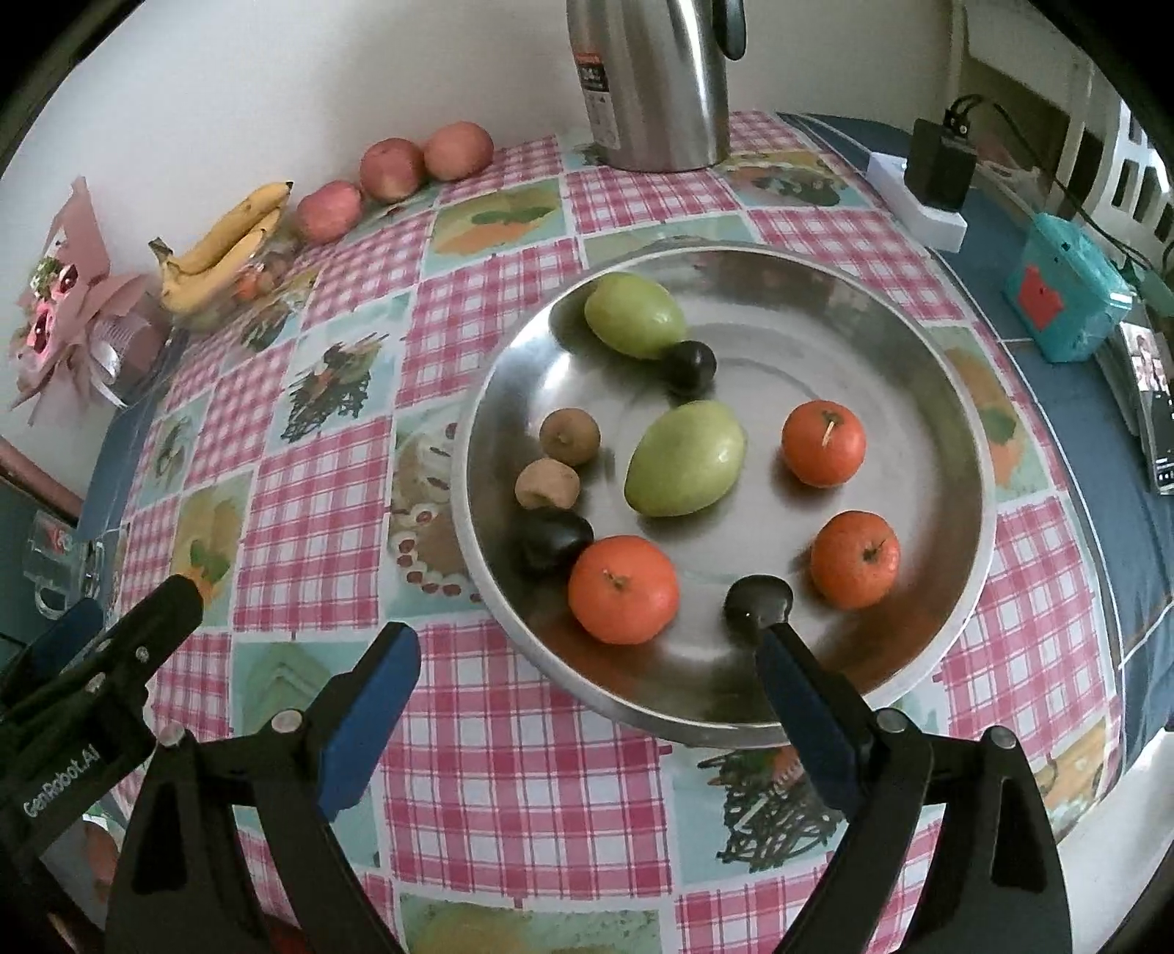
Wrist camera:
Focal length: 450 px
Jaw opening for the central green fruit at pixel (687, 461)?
0.051 m

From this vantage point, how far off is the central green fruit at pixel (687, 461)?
0.161 m

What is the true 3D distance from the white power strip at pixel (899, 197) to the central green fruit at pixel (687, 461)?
0.323 m

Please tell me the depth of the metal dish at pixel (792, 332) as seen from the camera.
0.211 m

